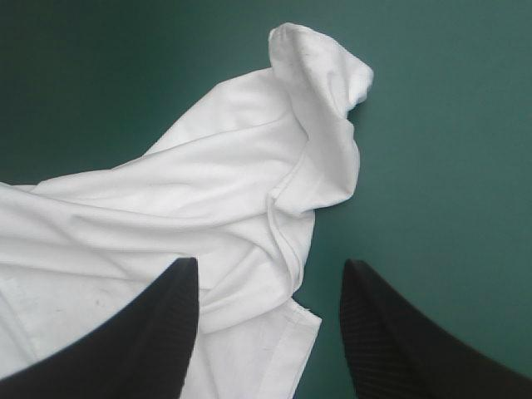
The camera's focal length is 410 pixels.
Question: Are the gripper fingertips closer than 11 cm to the fabric near (228, 189)? (Y/N)
Answer: N

